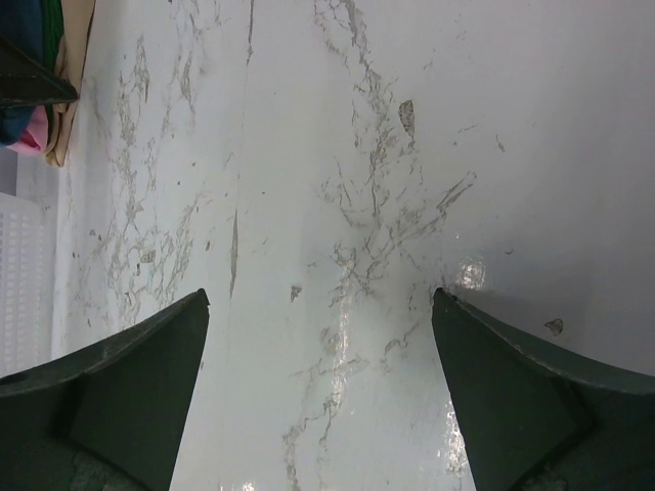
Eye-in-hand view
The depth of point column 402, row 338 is 16.4 cm.
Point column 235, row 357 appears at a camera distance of 23.8 cm.
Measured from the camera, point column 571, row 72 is 12.5 cm away.
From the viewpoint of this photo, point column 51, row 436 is 6.4 cm away.
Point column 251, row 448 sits 22.7 cm from the camera.
